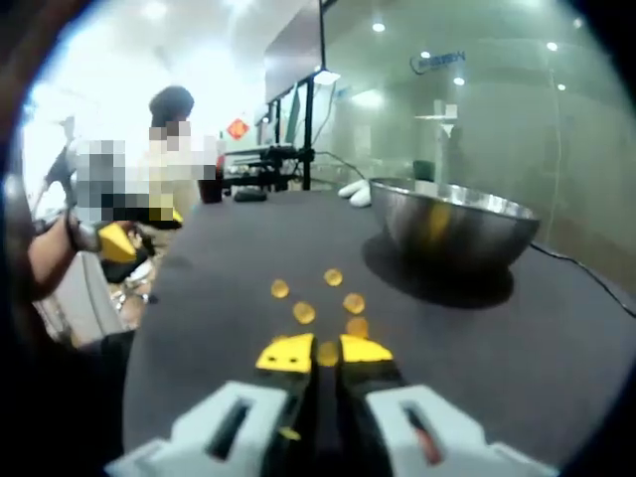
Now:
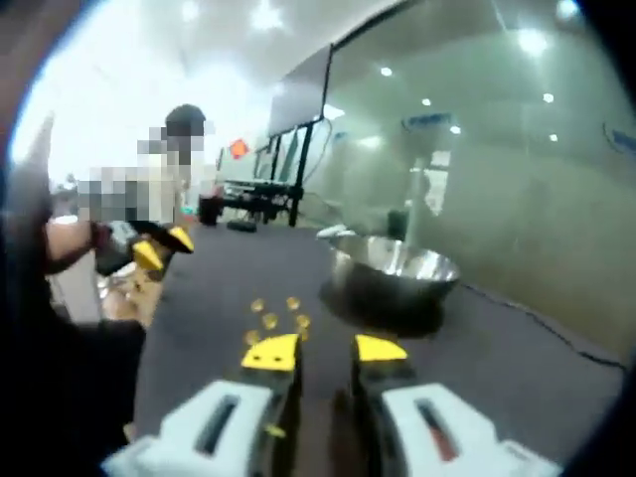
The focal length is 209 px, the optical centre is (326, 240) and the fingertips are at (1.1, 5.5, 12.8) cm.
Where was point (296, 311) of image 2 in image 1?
[340, 288]
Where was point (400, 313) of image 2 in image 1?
[472, 271]
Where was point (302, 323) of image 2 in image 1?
[354, 308]
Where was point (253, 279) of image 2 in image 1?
[274, 257]
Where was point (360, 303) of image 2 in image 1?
[422, 263]
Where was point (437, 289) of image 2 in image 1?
[526, 234]
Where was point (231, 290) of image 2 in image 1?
[248, 274]
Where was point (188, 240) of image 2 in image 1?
[181, 219]
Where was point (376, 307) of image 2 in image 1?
[442, 266]
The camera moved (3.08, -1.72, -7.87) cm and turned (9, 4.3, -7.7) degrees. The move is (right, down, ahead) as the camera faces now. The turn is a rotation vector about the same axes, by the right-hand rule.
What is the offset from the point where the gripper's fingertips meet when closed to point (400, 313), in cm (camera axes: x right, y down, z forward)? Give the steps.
In image 1: (472, 271)
Lens distortion: too large to triangulate
Depth ≈ 23.4 cm
Right of the camera ≈ 9.1 cm
Down from the camera ≈ 8.9 cm
Offset = (right, down, depth) - fingertips = (9.1, 8.9, 23.4) - (1.1, 5.5, 12.8) = (8.0, 3.4, 10.6) cm
Between the fingers? no
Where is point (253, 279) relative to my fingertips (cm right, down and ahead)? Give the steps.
In image 1: (274, 257)
Lens distortion: small
Without the rotation = (274, 257) rotated by (-9, -4.3, 7.7) degrees = (251, 283)
Parallax in y = 283 - 279 = 4 px, too small to triangulate
Depth ≈ 32.7 cm
Right of the camera ≈ -12.0 cm
Down from the camera ≈ 6.4 cm
Offset = (right, down, depth) - fingertips = (-12.0, 6.4, 32.7) - (1.1, 5.5, 12.8) = (-13.1, 0.9, 19.9) cm
Between the fingers? no
